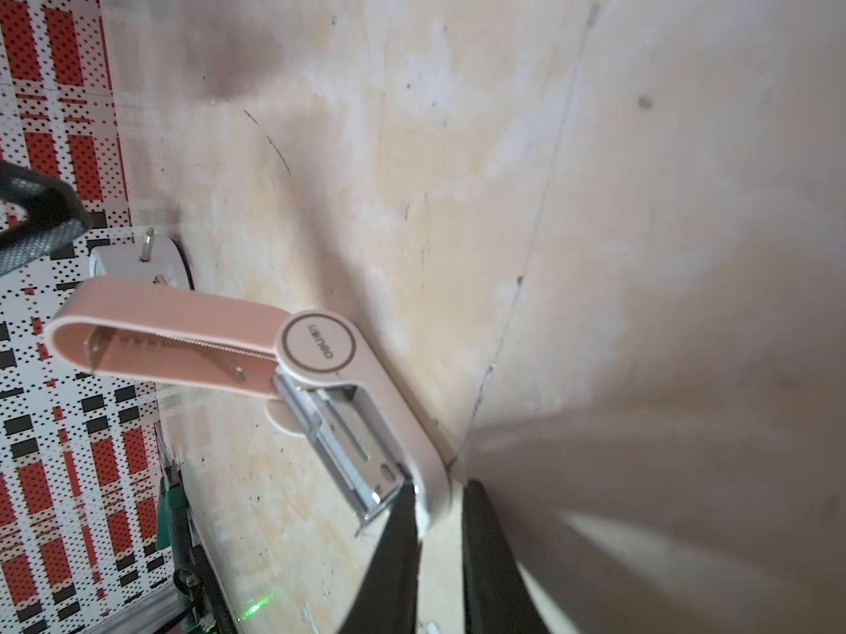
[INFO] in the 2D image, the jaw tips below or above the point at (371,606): above
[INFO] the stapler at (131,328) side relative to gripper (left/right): left
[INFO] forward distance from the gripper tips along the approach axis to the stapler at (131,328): 1.0 in
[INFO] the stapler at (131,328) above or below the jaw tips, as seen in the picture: above
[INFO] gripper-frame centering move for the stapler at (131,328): 3.0 in to the left / 1.2 in up
